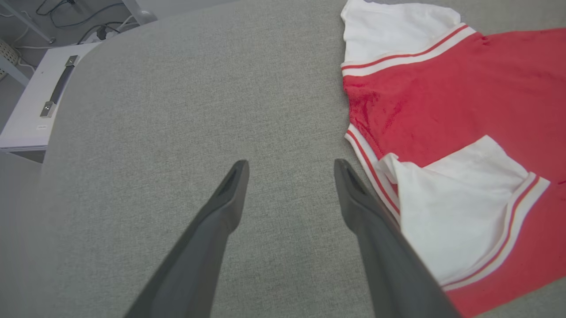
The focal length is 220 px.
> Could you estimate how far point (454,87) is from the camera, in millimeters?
Its depth is about 216 millimeters.
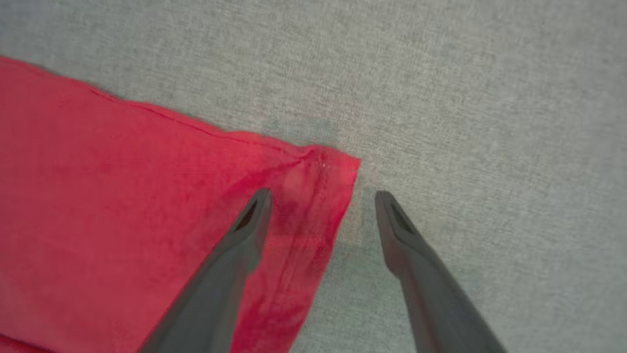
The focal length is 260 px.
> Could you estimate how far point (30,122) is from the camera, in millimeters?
Its depth is about 115 millimeters.
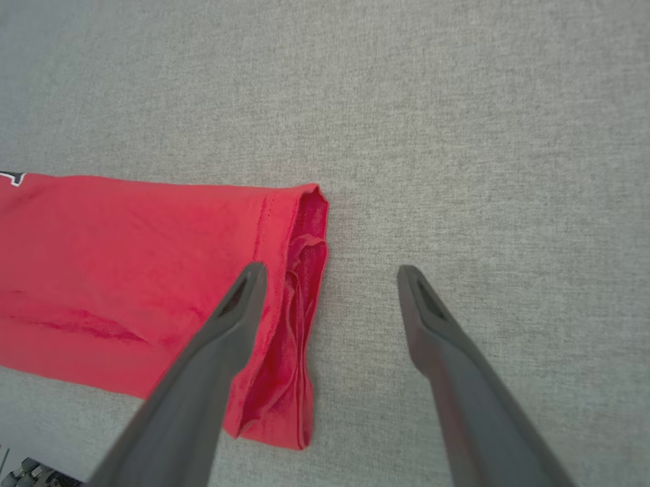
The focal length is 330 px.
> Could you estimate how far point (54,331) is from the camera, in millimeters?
Its depth is about 205 millimeters.
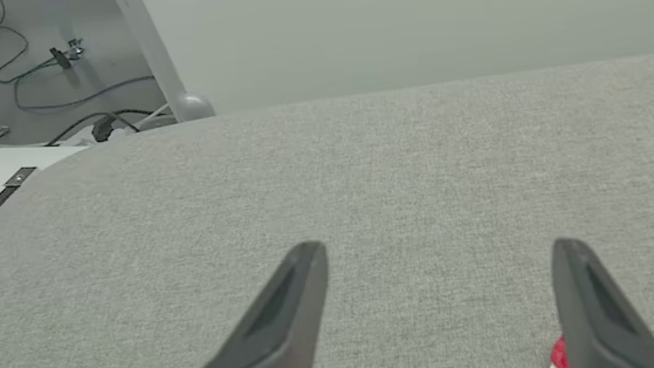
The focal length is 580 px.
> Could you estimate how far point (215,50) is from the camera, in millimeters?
Its depth is about 684 millimeters.
